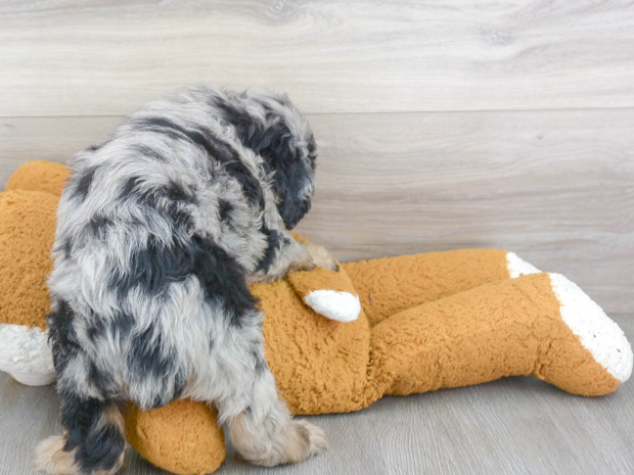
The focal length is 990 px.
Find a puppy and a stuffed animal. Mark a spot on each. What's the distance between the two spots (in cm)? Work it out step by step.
Puppy: at (178, 274), depth: about 69.9 cm
Stuffed animal: at (300, 320), depth: about 81.3 cm
Difference in the image plane: about 11.1 cm
Depth difference = 81.3 - 69.9 = 11.4 cm
Straight-line distance = sqrt(difference in the image plane^2 + depth difference^2) = sqrt(11.1^2 + 11.4^2) = 15.9 cm
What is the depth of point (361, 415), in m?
0.832
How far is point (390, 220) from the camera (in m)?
0.973
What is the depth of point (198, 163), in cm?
73.1
